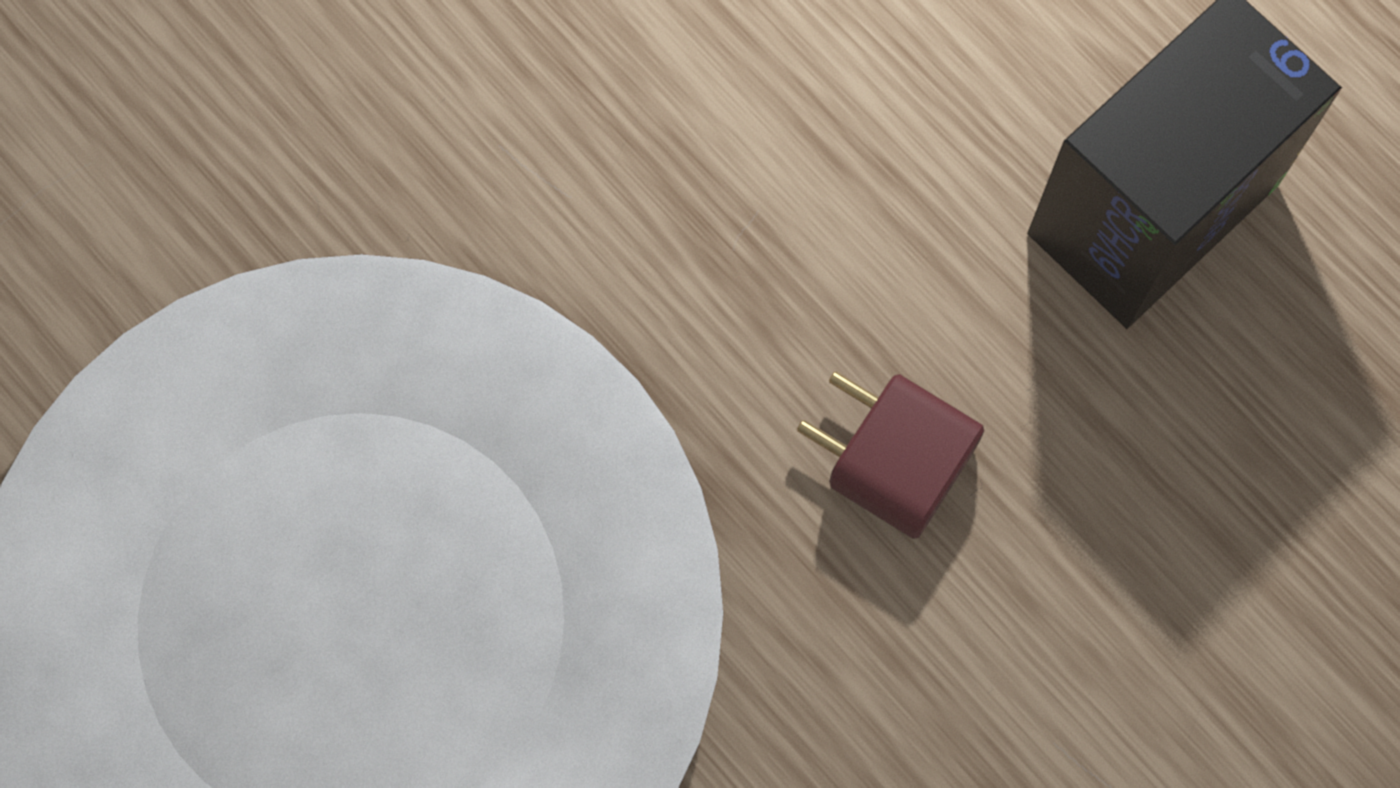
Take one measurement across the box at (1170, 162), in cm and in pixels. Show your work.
Physical size ~ 10.5 cm
Endpoints: (1062, 266), (1294, 45)
Size in the image = sqrt((1294 - 1062)**2 + (266 - 45)**2) = 320 px
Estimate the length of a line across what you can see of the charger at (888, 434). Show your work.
Physical size ~ 4.1 cm
Endpoints: (849, 498), (919, 386)
Size in the image = sqrt((919 - 849)**2 + (498 - 386)**2) = 132 px
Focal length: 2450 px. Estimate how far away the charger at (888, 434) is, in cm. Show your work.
Distance = focal length * physical size / size in the image = 2450 * 4.1 / 132 = 76.1 cm
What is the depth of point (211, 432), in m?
0.774
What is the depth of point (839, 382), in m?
0.773
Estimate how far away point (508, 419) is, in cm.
77.4
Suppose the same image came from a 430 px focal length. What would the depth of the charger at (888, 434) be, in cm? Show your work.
Distance = focal length * physical size / size in the image = 430 * 4.1 / 132 = 13.4 cm
